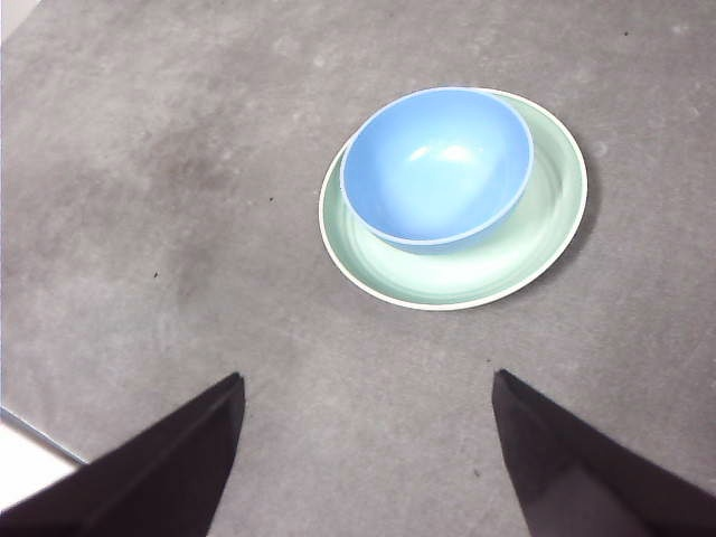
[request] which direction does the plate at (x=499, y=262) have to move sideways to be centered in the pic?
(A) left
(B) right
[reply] A
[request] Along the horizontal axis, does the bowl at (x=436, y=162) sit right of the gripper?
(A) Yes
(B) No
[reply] A
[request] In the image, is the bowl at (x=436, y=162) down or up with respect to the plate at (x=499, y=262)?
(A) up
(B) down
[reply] A
